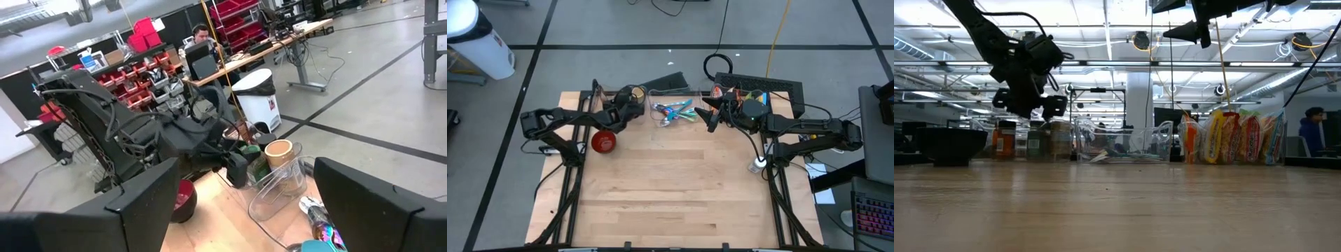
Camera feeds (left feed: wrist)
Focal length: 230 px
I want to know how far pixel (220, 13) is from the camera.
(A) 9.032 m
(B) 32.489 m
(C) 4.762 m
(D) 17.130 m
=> (C) 4.762 m
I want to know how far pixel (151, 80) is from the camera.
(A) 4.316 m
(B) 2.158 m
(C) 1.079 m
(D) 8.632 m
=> (B) 2.158 m
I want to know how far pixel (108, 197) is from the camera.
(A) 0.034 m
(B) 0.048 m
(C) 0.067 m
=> (C) 0.067 m
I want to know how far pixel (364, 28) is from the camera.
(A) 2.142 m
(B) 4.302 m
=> (B) 4.302 m
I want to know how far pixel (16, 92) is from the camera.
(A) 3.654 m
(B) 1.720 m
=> (A) 3.654 m
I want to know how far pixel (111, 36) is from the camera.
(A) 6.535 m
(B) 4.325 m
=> (B) 4.325 m
